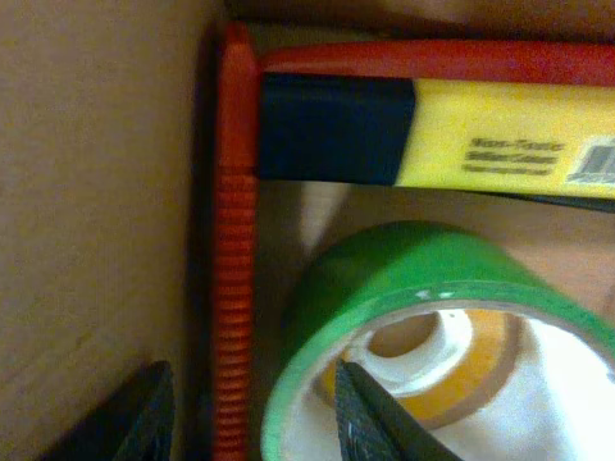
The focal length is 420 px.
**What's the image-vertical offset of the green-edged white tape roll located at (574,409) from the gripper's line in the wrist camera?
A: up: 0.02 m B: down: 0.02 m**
B: down: 0.02 m

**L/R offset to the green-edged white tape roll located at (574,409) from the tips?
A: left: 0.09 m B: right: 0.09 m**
B: right: 0.09 m

